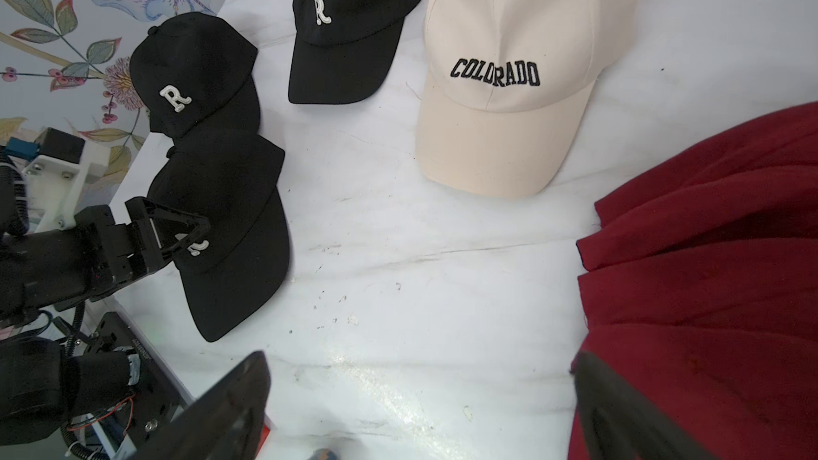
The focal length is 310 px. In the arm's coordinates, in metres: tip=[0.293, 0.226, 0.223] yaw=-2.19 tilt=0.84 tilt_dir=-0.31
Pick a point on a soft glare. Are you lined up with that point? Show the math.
Soft glare: at (395, 400)
Going straight down, the gripper lands at: (496, 331)
Offset right in the image ≈ -0.099 m
Offset up in the image ≈ -0.059 m
Image right, in the arm's axes = (cos(yaw), sin(yaw)) = (cos(-2.19), sin(-2.19)) = (-0.580, -0.814)
Image up, in the arm's axes = (-sin(yaw), cos(yaw)) = (0.814, -0.580)
Move = offset right × image right + offset up × image up = -0.099 × (-0.580, -0.814) + (-0.059) × (0.814, -0.580) = (0.009, 0.115) m
New position = tip + move = (0.293, 0.226) + (0.009, 0.115) = (0.302, 0.341) m
Distance to move = √(0.009² + 0.115²) = 0.115 m
Lined up (within 0.02 m)? 0.115 ≥ 0.02, so no
